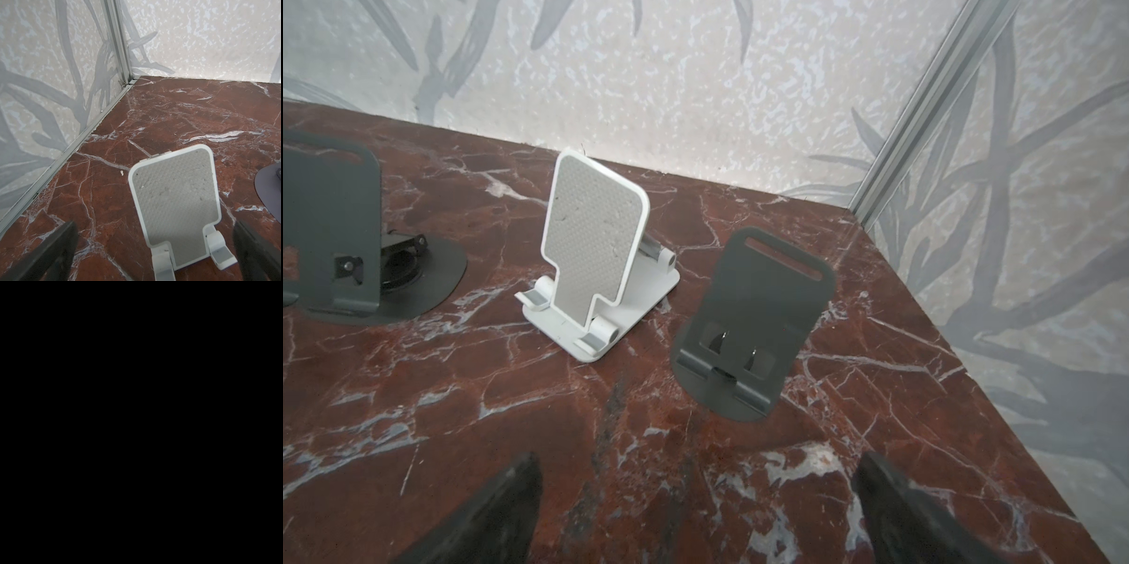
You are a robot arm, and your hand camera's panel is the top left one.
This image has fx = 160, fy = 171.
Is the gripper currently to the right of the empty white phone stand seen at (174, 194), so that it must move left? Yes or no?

No.

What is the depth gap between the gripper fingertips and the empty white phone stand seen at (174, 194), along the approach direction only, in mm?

28

